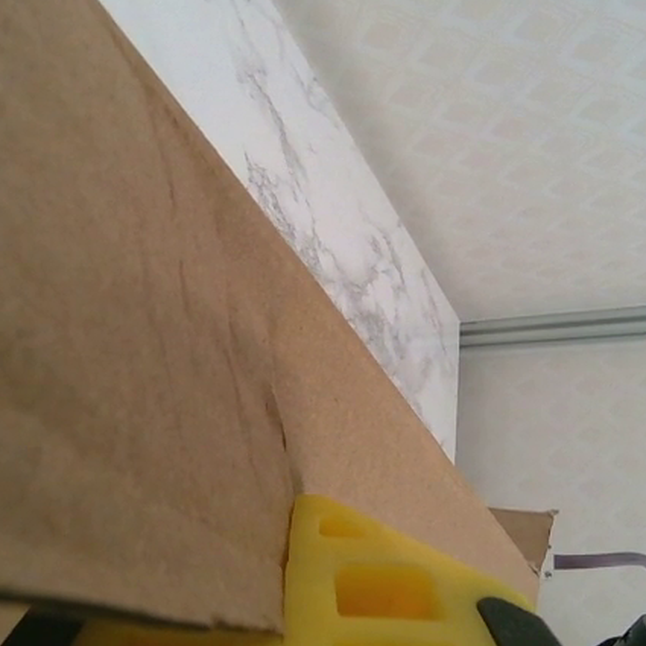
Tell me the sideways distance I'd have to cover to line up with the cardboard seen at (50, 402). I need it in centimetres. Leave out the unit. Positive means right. -2.2
